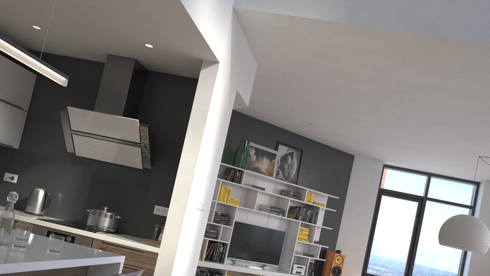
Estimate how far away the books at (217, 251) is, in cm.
790.1
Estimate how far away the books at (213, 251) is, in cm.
785.6
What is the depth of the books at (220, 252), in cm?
791.8
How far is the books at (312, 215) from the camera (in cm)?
904.9
